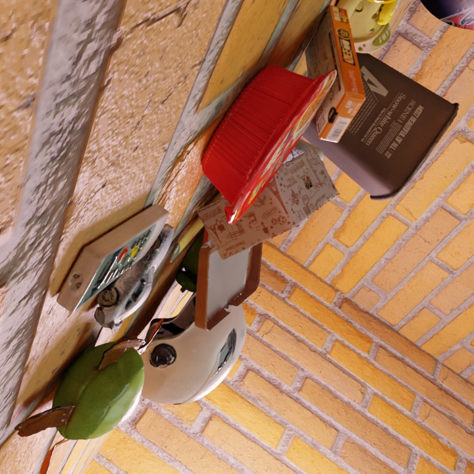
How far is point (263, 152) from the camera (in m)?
0.604
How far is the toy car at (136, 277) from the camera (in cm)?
60.5
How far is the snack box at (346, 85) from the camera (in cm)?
70.7
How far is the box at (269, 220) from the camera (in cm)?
86.4
